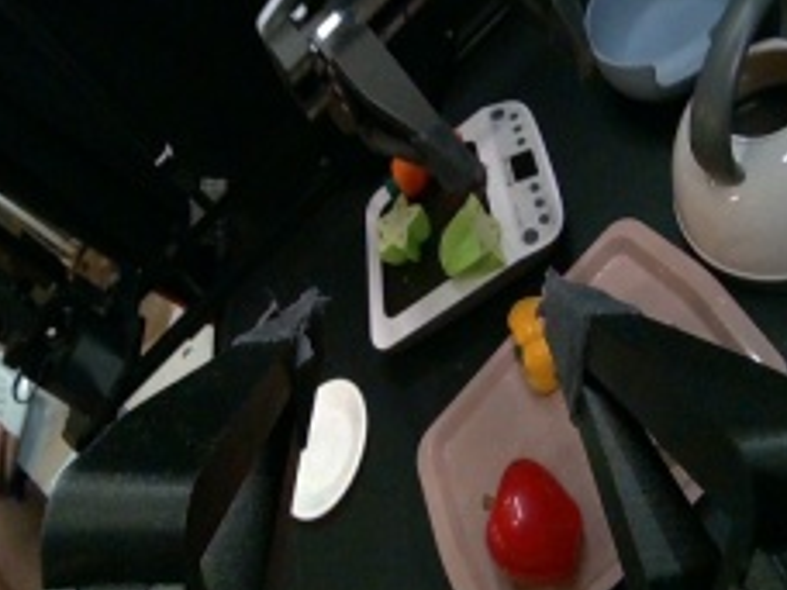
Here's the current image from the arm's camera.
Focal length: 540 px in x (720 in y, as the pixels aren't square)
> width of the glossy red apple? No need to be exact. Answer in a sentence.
A grasp on the glossy red apple requires a jaw opening of about 2 inches.
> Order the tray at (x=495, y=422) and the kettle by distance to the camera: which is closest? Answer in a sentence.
Between the tray at (x=495, y=422) and the kettle, the lens is nearest to the kettle.
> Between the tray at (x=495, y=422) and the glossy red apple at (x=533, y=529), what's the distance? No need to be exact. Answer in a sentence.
The distance of the tray at (x=495, y=422) from the glossy red apple at (x=533, y=529) is about 4 inches.
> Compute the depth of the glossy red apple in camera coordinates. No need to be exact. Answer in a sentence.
From the viewpoint of this photo, the glossy red apple is 12 inches away.
